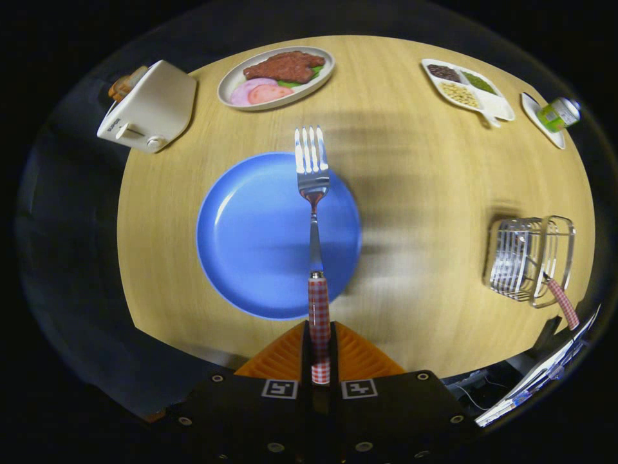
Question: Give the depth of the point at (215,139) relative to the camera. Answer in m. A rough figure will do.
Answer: 0.28 m

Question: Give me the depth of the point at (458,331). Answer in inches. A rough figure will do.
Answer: 8 in

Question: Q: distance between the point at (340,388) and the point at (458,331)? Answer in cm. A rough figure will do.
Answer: 24 cm

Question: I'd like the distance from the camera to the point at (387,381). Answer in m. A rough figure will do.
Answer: 0.06 m

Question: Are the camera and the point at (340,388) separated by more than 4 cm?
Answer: yes

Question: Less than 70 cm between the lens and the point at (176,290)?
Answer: yes

